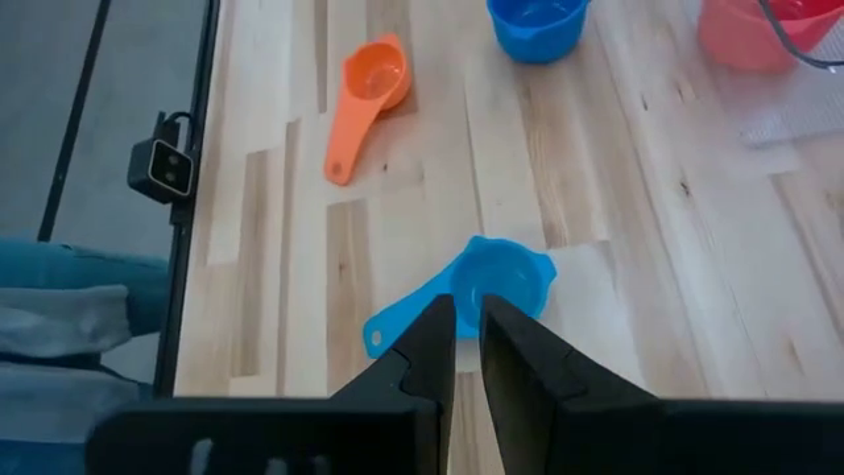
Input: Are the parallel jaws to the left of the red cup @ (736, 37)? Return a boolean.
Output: true
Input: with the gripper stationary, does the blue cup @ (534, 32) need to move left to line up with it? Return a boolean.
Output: true
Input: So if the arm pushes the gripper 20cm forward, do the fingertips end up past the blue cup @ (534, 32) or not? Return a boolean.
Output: false
